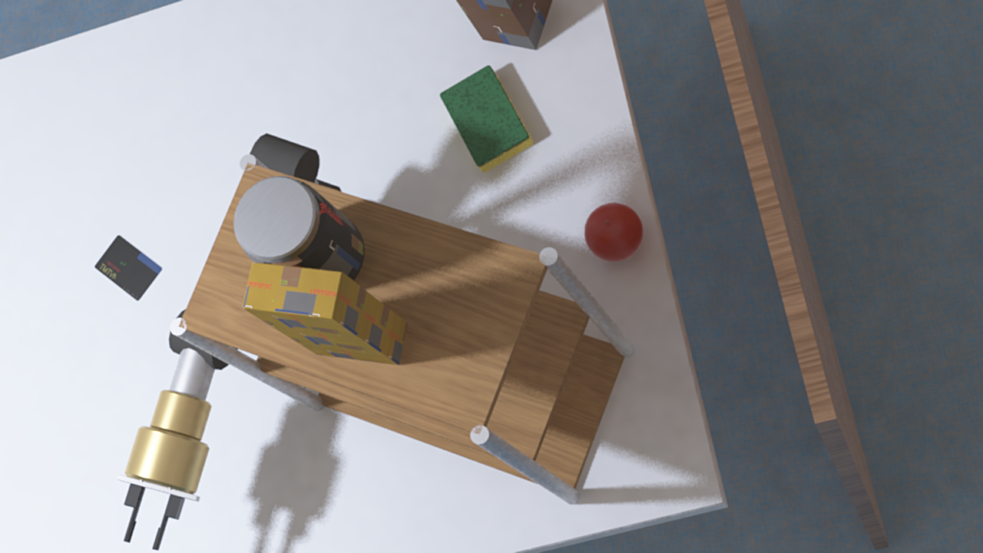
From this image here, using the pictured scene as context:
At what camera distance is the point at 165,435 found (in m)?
1.873

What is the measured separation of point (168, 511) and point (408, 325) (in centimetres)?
43.9

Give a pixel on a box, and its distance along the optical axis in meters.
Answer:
[325, 312], 1.458 meters

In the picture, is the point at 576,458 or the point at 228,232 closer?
the point at 228,232

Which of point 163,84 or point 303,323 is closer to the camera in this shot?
point 303,323

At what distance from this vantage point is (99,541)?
209.0 cm

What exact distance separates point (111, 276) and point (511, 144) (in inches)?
22.18

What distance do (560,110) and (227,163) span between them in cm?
44.9

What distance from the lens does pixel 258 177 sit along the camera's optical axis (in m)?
1.723

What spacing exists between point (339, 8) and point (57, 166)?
441mm

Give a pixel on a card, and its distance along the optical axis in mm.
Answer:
[128, 267], 2186 mm

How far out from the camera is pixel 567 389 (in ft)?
6.453

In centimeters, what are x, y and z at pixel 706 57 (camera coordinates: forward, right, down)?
(270.0, 34.8, -35.3)

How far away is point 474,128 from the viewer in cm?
207.3

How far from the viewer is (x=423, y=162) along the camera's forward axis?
83.16 inches

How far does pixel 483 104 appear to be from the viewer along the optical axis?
6.821 feet

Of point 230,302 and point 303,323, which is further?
point 230,302

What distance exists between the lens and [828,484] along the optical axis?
2462mm

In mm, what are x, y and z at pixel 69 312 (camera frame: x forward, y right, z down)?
(2193, -554, 47)
